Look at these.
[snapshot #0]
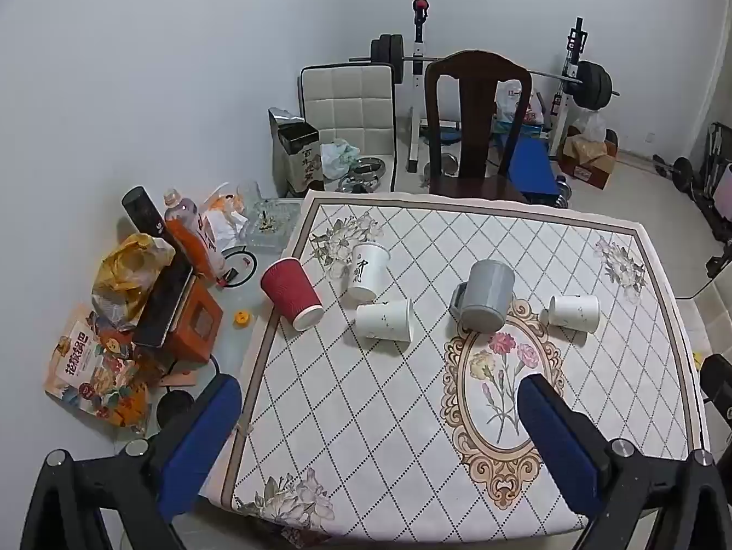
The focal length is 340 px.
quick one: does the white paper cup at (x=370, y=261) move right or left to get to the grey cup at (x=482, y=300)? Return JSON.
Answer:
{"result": "right"}
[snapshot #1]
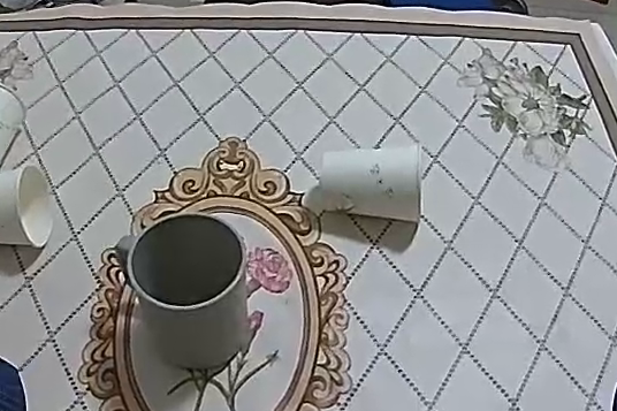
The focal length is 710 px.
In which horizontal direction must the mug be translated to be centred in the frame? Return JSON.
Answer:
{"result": "right"}
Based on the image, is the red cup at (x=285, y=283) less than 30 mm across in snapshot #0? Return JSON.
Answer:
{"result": false}
